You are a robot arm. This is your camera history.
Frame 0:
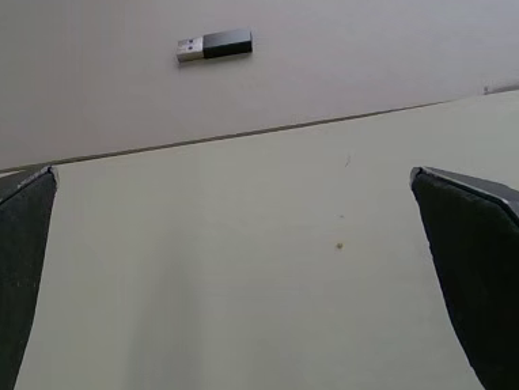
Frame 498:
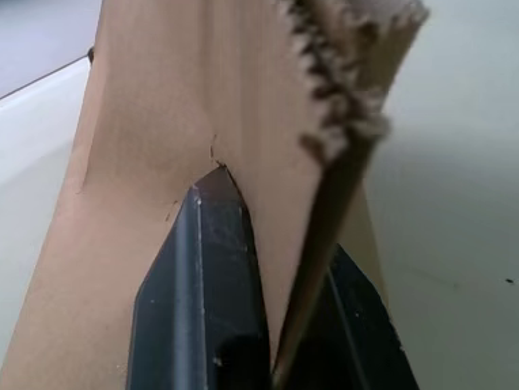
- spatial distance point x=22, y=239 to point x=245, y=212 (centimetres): 12.6
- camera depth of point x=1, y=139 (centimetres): 22.2
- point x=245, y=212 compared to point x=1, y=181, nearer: point x=245, y=212
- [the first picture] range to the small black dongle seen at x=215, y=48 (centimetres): 24.4
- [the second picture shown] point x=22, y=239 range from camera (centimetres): 17.5
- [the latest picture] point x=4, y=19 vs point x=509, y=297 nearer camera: point x=509, y=297
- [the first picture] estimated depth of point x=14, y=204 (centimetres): 7.7
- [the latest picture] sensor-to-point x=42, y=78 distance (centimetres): 26.5
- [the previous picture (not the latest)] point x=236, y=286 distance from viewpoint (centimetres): 15.6
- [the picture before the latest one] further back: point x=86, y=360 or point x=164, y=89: point x=164, y=89
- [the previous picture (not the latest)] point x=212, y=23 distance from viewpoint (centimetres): 26.6
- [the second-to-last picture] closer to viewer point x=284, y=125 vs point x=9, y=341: point x=9, y=341
